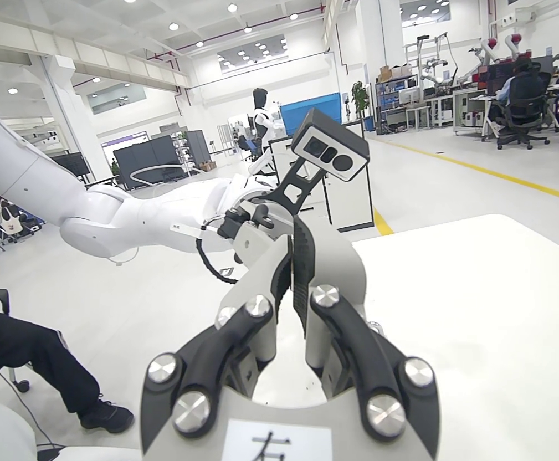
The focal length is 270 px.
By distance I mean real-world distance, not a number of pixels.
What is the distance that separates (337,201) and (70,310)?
2464mm

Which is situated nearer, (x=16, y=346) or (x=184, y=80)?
(x=16, y=346)

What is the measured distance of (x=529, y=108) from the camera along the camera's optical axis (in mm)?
2823

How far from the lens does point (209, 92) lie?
19.430 ft

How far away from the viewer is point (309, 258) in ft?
0.33

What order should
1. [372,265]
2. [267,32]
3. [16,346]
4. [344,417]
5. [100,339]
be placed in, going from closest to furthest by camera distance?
[344,417]
[372,265]
[16,346]
[100,339]
[267,32]

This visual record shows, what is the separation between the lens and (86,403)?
3.518ft

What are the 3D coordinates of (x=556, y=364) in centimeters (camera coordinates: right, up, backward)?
(29.6, -14.3, -25.8)

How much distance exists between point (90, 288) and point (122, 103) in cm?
502.7

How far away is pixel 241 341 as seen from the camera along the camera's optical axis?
0.08 metres

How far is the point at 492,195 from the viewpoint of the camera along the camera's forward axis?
7.038 feet

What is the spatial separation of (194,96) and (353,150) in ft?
22.20

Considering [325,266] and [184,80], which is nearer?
[325,266]

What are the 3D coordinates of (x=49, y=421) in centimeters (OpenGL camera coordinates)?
(-115.8, -96.2, -121.5)

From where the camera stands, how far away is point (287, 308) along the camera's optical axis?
0.49 metres

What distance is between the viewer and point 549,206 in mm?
1741

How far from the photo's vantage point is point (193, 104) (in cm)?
600.5

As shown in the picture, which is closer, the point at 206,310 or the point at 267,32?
the point at 206,310

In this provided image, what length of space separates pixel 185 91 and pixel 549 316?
696.1cm

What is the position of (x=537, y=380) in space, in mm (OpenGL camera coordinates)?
(266, -155, -251)

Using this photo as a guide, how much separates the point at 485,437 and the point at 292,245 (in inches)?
11.08

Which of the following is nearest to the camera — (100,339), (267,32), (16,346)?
(16,346)

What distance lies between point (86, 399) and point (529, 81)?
458.8 centimetres
